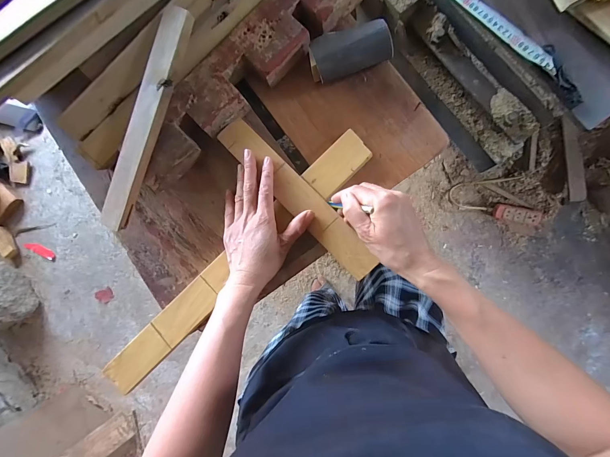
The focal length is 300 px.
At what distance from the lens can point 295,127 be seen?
43.8 centimetres

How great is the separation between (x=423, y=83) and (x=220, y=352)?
569mm

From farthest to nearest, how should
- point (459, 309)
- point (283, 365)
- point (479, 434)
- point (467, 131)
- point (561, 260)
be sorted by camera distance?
point (561, 260) > point (467, 131) > point (283, 365) > point (459, 309) > point (479, 434)

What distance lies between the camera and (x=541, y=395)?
0.27 meters

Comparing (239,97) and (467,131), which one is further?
(467,131)

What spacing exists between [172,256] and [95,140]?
199 mm

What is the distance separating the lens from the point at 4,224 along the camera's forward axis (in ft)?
4.57

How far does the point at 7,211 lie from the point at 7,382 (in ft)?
2.44

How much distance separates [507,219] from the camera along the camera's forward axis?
45.06 inches

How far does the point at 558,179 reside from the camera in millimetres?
1122

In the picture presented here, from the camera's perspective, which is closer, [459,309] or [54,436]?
[459,309]

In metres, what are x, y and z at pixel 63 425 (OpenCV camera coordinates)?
(-0.952, 0.775, 1.194)

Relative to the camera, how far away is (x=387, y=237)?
316 mm

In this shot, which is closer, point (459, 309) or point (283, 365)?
point (459, 309)

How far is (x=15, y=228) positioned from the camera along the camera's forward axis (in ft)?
4.63

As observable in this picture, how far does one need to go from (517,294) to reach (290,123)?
45.15 inches

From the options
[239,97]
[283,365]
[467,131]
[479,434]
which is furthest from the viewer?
[467,131]

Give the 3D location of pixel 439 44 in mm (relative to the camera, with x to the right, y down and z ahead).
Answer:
(234, -322, 529)

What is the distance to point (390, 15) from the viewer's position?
539 mm

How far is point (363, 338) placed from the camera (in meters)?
0.36

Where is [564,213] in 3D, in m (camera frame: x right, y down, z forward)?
(0.977, -0.057, 1.140)

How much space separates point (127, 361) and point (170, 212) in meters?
0.22

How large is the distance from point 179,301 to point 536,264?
1.28m
